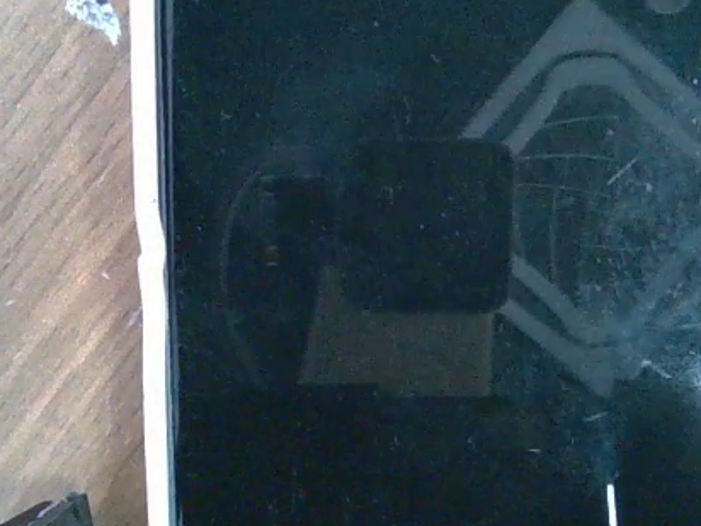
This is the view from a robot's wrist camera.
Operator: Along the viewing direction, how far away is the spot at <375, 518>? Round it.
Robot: Estimated at 9 cm.
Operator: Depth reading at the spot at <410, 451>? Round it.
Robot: 9 cm from the camera.
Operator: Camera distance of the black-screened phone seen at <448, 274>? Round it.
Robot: Looks like 9 cm.
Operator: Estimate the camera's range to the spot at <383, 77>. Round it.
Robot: About 9 cm.
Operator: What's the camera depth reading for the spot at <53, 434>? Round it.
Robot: The spot at <53, 434> sits about 10 cm away.
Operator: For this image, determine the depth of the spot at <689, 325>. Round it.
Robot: I'd say 8 cm.
